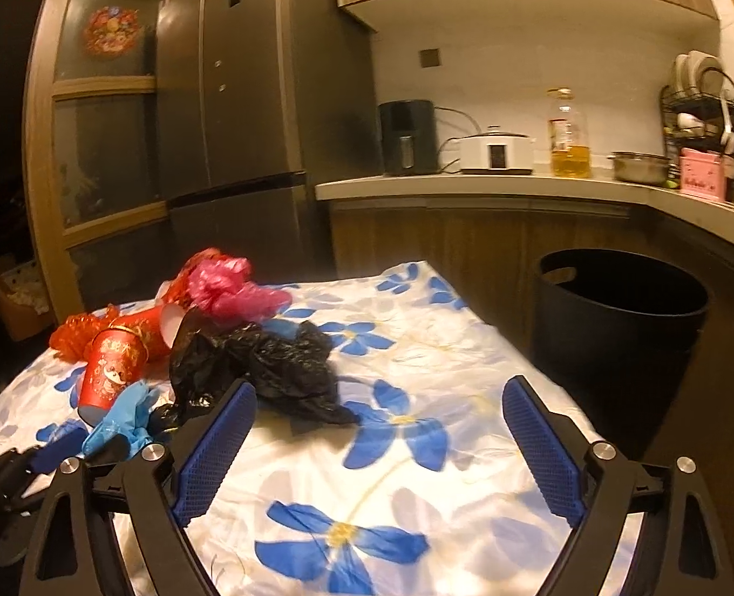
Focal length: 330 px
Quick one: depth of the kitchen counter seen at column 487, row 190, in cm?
81.9
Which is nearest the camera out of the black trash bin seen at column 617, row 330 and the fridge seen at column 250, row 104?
black trash bin
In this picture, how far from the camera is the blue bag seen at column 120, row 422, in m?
0.181
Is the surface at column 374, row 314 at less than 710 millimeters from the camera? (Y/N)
Y.
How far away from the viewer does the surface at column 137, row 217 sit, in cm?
113.3
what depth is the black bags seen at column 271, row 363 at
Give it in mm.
224
